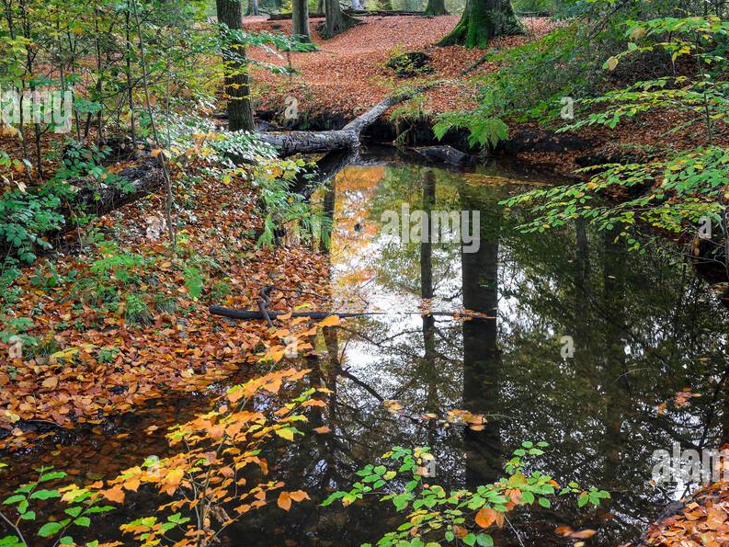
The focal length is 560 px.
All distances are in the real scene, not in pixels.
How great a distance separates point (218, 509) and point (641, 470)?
3.21 meters

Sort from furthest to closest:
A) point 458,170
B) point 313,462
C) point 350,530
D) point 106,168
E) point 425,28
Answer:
point 425,28 → point 458,170 → point 106,168 → point 313,462 → point 350,530

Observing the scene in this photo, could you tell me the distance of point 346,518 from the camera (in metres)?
4.11

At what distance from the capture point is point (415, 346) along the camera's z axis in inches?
262

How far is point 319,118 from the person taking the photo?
679 inches

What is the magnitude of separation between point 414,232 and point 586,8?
17.4 feet

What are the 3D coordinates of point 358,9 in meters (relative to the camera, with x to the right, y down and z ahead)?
(-0.18, -15.39, 33.14)

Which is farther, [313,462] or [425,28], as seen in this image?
[425,28]

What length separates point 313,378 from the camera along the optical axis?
6.09 metres

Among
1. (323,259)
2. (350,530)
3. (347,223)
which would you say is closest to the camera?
(350,530)

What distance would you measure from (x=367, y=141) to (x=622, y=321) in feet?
39.4

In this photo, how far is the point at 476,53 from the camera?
1843cm

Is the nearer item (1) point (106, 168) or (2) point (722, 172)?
(2) point (722, 172)

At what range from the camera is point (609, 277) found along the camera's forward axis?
26.4ft

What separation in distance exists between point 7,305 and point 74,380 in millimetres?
1221

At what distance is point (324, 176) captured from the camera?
14107mm

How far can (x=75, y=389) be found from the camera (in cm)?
560

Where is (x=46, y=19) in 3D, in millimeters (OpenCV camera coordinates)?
(-3689, -2987, 7126)

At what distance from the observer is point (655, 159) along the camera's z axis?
9.68 metres

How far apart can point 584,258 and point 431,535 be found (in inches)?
243

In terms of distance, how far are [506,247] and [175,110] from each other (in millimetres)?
5548

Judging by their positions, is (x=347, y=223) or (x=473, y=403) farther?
(x=347, y=223)

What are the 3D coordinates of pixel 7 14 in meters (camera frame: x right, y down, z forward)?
(-4.05, -2.98, 7.02)
